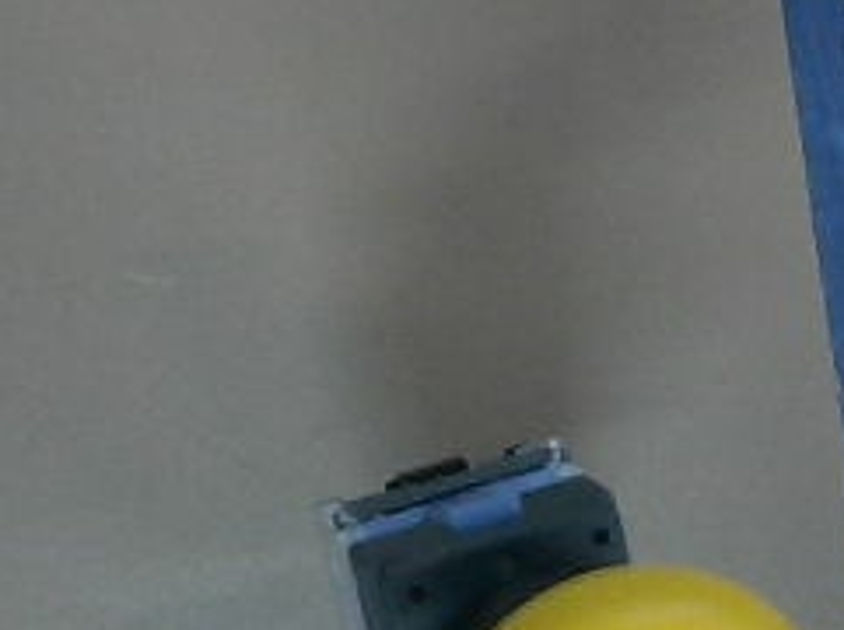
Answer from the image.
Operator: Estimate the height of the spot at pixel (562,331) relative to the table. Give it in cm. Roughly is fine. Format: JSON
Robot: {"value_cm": 0}
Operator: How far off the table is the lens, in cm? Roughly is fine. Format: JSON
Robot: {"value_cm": 22}
